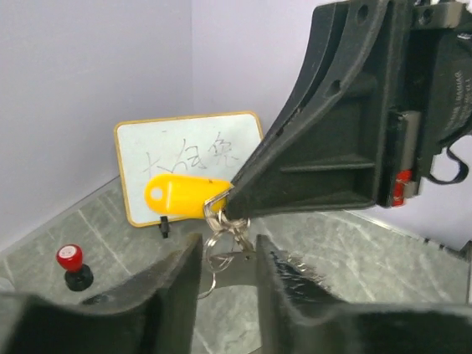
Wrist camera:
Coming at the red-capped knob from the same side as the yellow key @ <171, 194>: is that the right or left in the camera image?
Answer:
Right
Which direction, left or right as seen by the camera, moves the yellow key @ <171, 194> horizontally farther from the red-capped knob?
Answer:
Right
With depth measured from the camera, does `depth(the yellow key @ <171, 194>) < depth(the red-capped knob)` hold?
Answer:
Yes
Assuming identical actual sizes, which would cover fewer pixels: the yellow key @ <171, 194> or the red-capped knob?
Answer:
The red-capped knob
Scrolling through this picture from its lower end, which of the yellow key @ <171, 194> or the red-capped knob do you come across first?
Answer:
The red-capped knob
